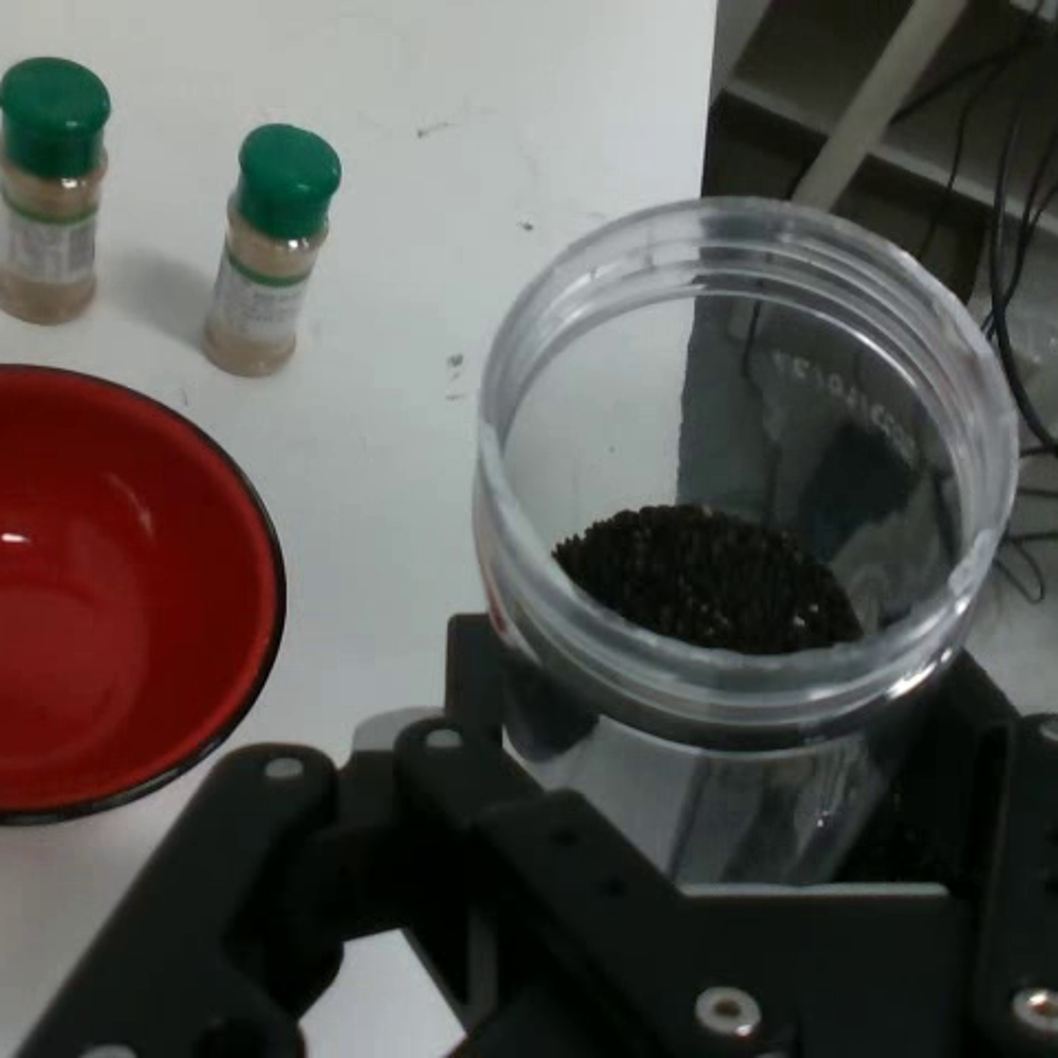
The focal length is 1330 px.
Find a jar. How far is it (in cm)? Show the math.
Position in the image: (51, 100)
Edge pixels: (1, 190), (100, 190)
Span in pixels = 100 - 1 = 99 px
True span: about 3.3 cm
Distance from the camera = focal length * true span / span in pixels = 1330 * 3.3 / 99 = 44.3 cm
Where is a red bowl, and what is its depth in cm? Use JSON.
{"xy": [31, 571], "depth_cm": 45.0}
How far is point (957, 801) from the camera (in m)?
0.163
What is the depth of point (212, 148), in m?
0.593
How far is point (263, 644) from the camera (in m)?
0.406
